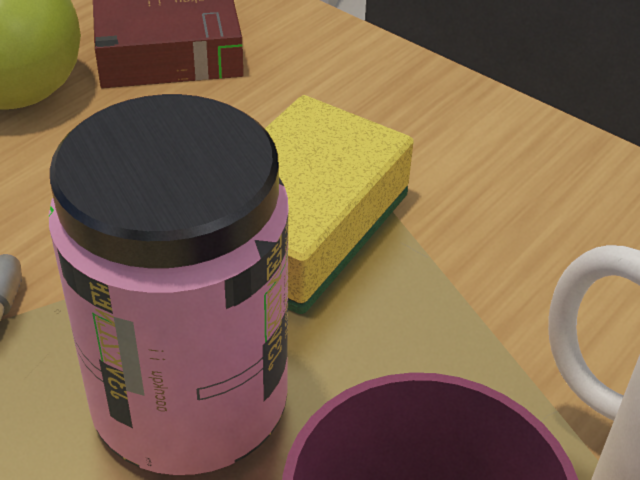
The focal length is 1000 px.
Operator: Please report the distance between the lens and the surface at (415, 329). Use cm. Roughly is fine. Number only.
Robot: 42
Operator: Which is closer: the box at (166, 41), the surface at (158, 249)?
Robot: surface at (158, 249)
Operator: Looking at this photo, would you say the surface at (345, 216) is nearer to the camera than the jar at (175, 278)? (yes/no)
Robot: no
Operator: What's the camera's distance to the surface at (445, 387)? Use cm. Roughly is fine. Number only.
Robot: 31
Operator: Does the surface at (621, 213) lie farther from the camera than the surface at (233, 135)? (yes/no)
Robot: yes
Operator: Let me know the depth of the surface at (239, 363). Use cm. Roughly is fine. Number only.
Robot: 33
Operator: distance the jar at (175, 278) and the box at (166, 41)
Use cm. Roughly is fine. Number only.
Robot: 26
